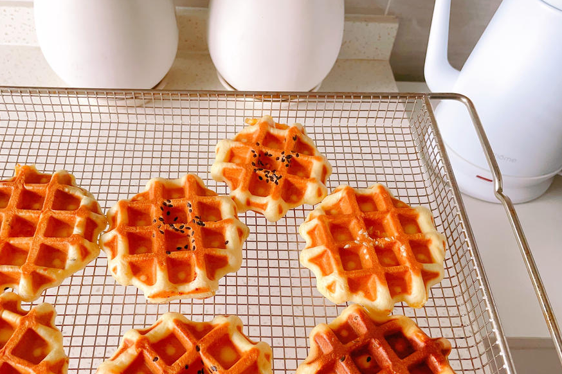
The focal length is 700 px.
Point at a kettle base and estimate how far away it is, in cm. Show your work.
Pixel: (486, 186)
Edges: (454, 172), (544, 191)
Apparent size = sqrt((544 - 454)^2 + (191 - 172)^2) = 92 px
Real size: about 12.0 cm
Depth = focal length * real size / apparent size = 700 * 12.0 / 92 = 91.3 cm
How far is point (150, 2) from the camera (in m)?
0.861
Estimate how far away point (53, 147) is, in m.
0.902
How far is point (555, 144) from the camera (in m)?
0.828
